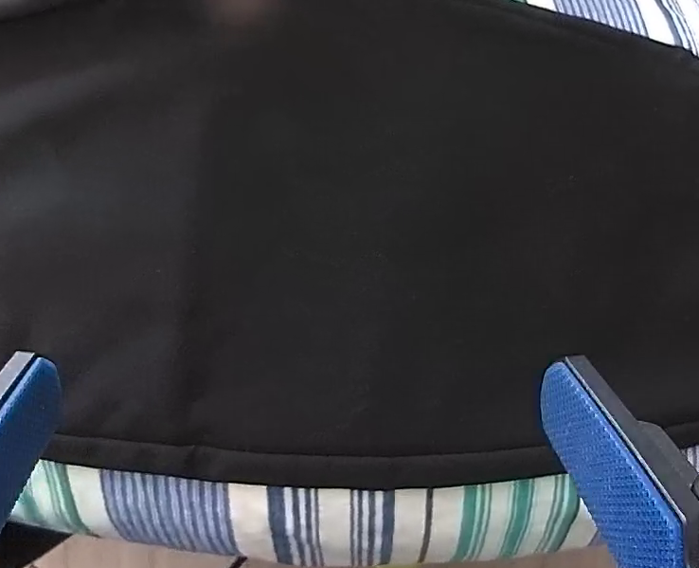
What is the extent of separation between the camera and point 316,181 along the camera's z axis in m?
0.222

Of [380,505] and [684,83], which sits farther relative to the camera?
[684,83]

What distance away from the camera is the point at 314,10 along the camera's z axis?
0.233 metres

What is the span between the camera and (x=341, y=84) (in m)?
0.229

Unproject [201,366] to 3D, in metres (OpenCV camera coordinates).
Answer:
(-0.053, 0.031, 0.208)

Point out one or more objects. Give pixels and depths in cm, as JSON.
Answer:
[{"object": "whole pants", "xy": [304, 153], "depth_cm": 22.4}]

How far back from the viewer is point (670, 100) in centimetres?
23.7

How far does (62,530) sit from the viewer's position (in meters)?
0.226

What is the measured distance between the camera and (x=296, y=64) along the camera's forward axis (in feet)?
0.751

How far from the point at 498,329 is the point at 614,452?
5.11 inches

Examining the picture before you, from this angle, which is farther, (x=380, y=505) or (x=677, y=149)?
(x=677, y=149)

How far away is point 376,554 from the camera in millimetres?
222

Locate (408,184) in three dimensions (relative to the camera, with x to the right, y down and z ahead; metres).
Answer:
(0.023, -0.038, 0.224)

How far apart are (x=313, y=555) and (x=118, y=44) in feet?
0.773

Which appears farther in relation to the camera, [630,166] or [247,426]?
[630,166]

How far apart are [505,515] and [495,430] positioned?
0.039m

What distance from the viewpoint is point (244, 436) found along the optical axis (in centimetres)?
20.5

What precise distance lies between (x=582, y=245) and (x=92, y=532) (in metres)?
0.239
